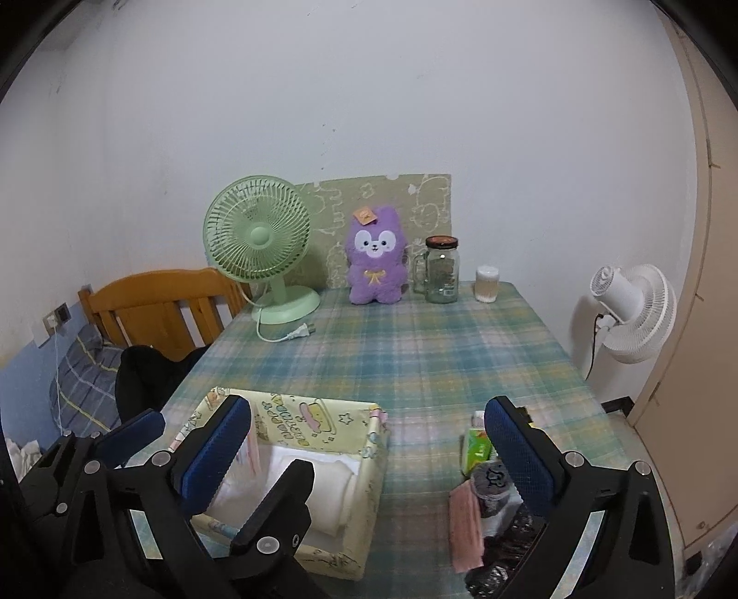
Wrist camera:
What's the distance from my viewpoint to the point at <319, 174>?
~62 cm
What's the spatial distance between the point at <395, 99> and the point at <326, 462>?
~71 cm
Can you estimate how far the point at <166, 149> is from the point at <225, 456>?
~91 cm
